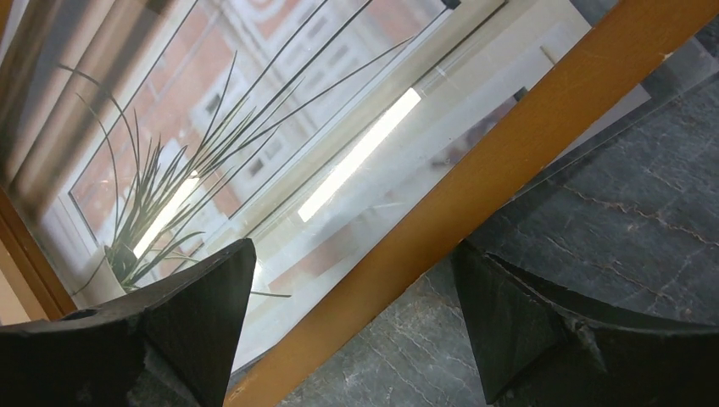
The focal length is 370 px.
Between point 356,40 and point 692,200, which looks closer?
point 692,200

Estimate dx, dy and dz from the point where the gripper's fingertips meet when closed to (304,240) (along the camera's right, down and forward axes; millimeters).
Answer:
(-24, 1, 29)

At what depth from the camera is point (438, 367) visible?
0.164 m

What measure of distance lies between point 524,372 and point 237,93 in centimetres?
16.9

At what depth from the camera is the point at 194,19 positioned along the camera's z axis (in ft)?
0.622

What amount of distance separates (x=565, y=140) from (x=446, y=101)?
0.050 meters

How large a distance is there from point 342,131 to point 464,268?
3.05 inches

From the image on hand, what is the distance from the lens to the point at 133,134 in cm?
22.1

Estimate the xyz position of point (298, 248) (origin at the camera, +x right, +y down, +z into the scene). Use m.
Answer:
(-0.029, 0.022, 0.181)

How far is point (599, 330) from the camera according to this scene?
0.060 metres

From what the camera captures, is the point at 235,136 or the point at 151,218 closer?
the point at 235,136

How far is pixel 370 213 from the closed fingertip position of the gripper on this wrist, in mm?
20

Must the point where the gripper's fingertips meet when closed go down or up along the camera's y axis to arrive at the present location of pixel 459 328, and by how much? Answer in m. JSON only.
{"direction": "down", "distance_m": 0.036}

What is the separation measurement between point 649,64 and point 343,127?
0.349 ft

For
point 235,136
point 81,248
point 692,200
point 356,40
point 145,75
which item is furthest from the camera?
point 81,248

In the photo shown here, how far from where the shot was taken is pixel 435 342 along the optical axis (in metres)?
0.163

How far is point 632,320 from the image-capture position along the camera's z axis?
0.220 feet

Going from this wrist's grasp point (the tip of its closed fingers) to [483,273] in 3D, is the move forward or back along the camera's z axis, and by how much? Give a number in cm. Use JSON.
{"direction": "back", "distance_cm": 3.6}

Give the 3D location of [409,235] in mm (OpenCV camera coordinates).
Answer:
(19, 11, 134)

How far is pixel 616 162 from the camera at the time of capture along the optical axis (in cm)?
12.6

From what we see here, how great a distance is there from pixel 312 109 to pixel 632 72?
11.8 cm

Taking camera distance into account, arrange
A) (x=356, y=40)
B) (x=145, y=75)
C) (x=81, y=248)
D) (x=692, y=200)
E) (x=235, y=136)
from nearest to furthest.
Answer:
(x=692, y=200) < (x=356, y=40) < (x=235, y=136) < (x=145, y=75) < (x=81, y=248)

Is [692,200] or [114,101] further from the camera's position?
[114,101]

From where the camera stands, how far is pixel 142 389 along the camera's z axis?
72mm

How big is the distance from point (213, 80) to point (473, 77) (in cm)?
13.0

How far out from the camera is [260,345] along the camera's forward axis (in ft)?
0.651

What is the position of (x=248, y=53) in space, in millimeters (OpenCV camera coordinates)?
(-53, -74, 178)
